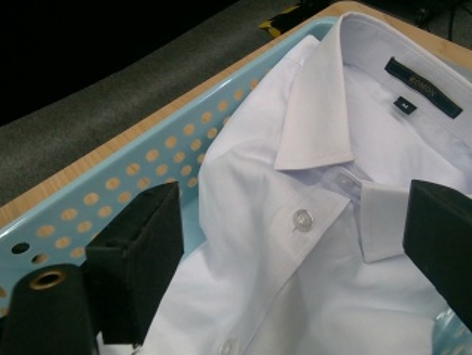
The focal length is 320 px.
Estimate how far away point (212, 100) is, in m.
0.221
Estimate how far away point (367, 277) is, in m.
0.189
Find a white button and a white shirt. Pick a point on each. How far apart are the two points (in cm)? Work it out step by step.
White button: pixel (302, 219), depth: about 16.1 cm
White shirt: pixel (300, 284), depth: about 15.0 cm
Offset in the image plane: about 2.9 cm
Depth offset = 16.1 - 15.0 = 1.1 cm
Total distance = sqrt(offset in the image plane^2 + depth offset^2) = sqrt(2.9^2 + 1.1^2) = 3.1 cm
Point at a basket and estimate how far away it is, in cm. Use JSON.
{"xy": [42, 241], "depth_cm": 18.8}
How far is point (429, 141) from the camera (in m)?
0.225
